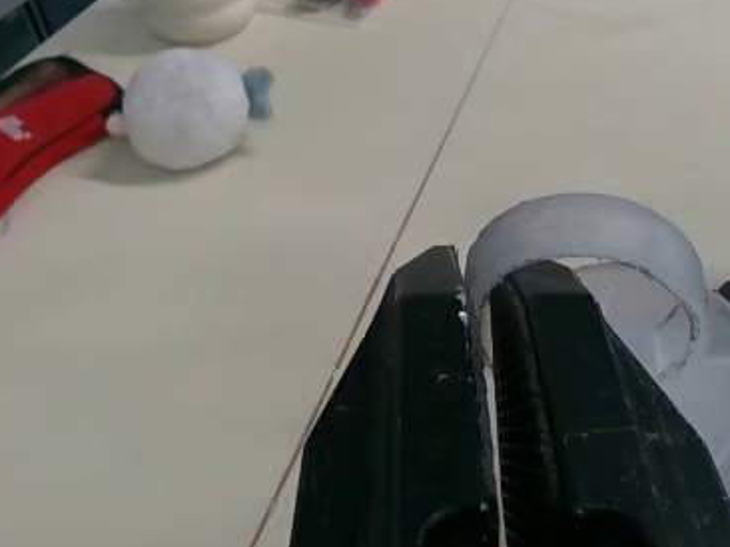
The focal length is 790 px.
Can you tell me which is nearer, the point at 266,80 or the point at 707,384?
the point at 707,384

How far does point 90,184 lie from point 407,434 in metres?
0.498

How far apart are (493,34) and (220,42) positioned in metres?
0.224

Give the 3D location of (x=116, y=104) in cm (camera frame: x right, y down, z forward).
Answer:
(-17.8, -12.1, 56.1)

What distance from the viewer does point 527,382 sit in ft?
0.232

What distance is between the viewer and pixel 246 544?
0.332 m

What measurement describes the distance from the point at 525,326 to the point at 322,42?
58.5 cm

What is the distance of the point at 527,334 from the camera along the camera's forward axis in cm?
7.4

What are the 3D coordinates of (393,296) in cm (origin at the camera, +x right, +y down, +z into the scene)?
(0.3, 0.2, 8.1)

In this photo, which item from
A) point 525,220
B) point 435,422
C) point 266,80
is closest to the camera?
point 435,422

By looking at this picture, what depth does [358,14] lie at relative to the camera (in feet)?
2.122

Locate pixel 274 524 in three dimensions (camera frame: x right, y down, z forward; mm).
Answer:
(-38, 104, 337)

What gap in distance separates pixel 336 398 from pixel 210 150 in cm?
44.9

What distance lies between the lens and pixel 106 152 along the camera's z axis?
0.545 metres

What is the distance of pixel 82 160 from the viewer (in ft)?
1.773

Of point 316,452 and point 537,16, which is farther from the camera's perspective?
point 537,16

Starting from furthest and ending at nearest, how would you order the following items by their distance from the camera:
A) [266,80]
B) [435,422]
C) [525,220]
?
[266,80]
[525,220]
[435,422]

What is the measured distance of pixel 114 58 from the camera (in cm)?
64.1

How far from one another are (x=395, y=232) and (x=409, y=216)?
0.016m

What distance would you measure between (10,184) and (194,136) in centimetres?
12.6

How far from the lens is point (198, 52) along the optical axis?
1.643 feet

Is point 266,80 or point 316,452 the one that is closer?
point 316,452

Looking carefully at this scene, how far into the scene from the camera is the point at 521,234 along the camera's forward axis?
9.3 centimetres
